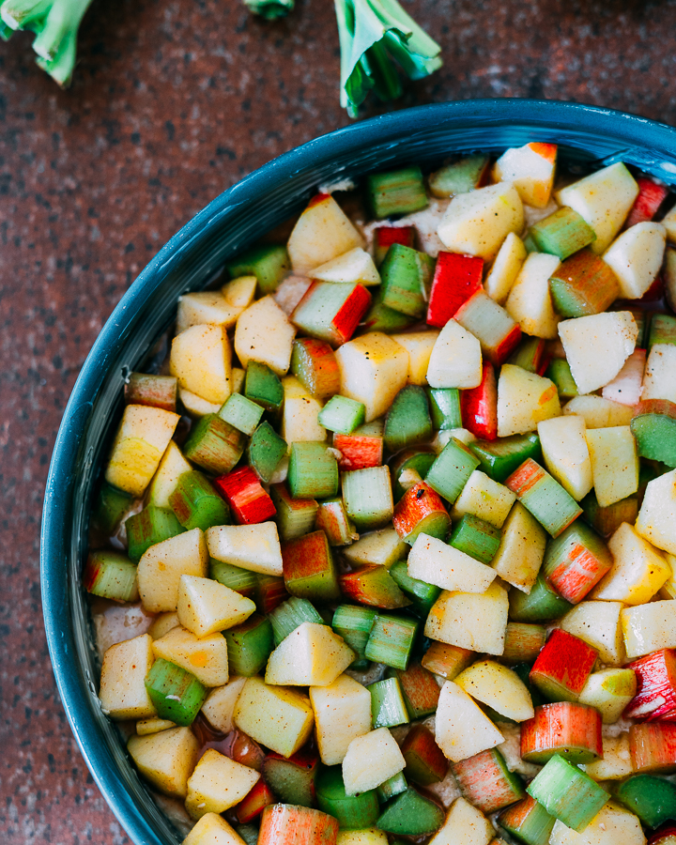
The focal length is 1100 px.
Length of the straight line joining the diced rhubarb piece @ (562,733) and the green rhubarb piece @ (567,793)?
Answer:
1.5cm
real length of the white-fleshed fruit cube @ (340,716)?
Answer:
2.5cm
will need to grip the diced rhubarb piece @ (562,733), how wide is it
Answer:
2.1cm
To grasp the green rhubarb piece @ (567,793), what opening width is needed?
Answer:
1.4cm
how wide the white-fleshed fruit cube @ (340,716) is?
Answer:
1.6cm
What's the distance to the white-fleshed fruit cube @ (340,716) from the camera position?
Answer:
29.8cm
